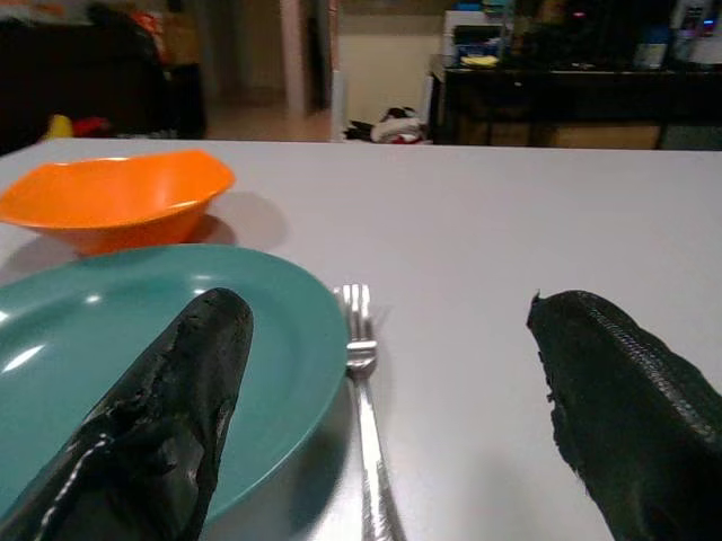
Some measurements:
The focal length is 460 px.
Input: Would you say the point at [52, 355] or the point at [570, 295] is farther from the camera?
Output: The point at [52, 355]
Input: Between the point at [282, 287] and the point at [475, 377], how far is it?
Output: About 12 centimetres
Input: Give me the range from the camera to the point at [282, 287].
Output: About 27 centimetres
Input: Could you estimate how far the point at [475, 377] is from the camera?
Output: About 25 centimetres
